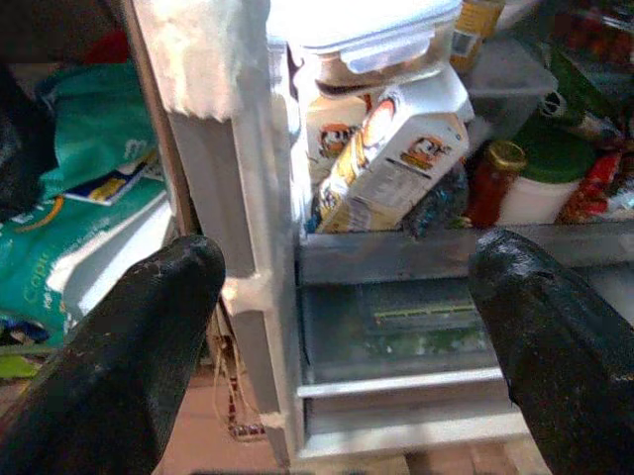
Q1. What is the distance between the teal bag at pixel x=80, y=188 and point x=384, y=76, measured point to point, in cm? A rough figure will do.
A1. 36cm.

Q2. Could you tell me how far apart point x=463, y=68 and point x=581, y=406 really are, in cm? A rough figure will do.
A2. 38cm.

Q3. Which of these is closer to the viewer: point x=173, y=382 or point x=454, y=318?
A3. Point x=173, y=382.

Q4. Is point x=340, y=227 nearer the camera than point x=444, y=291 is?
A4. Yes.

Q5. How far away from the viewer does the teal bag at pixel x=80, y=188 sit, in cm? A rough figure will do.
A5. 45cm.

